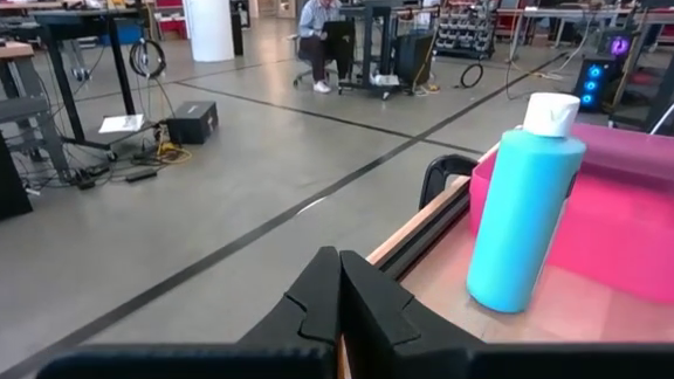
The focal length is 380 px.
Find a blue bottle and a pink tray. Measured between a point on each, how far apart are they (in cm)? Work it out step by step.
Blue bottle: pixel (540, 153), depth ≈ 23.5 cm
Pink tray: pixel (612, 246), depth ≈ 30.3 cm
Gap across the image ≈ 12.2 cm
Depth gap = 30.3 − 23.5 = 6.8 cm
Straight-line distance = √(gap across the image² + depth gap²) = √(12.2² + 6.8²) = 14.0 cm
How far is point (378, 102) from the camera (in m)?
3.77
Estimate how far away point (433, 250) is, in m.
0.37
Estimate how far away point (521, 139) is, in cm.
24.4
